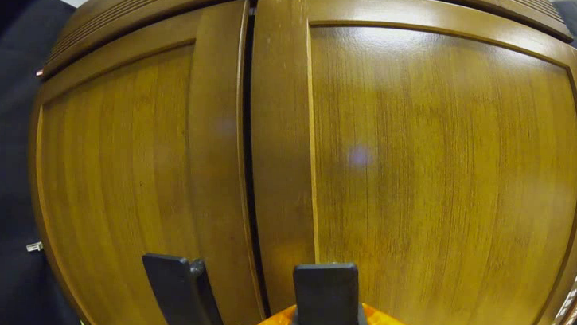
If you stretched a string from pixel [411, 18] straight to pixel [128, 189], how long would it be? About 226 millimeters.
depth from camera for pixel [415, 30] About 126 millimeters.
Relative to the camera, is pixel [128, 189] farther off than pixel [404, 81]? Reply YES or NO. YES.
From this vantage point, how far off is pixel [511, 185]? About 117 millimeters.
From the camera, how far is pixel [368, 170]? About 134 millimeters.
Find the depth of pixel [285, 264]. About 136 millimeters.
